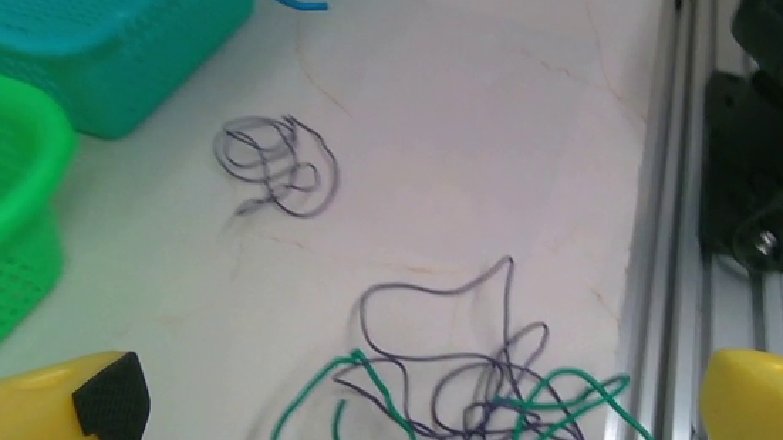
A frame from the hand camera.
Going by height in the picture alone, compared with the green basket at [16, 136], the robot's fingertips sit lower.
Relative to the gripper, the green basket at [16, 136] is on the left.
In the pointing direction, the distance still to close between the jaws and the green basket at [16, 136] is 197 millimetres.
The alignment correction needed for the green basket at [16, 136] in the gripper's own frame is 210 millimetres to the left and 37 millimetres down.
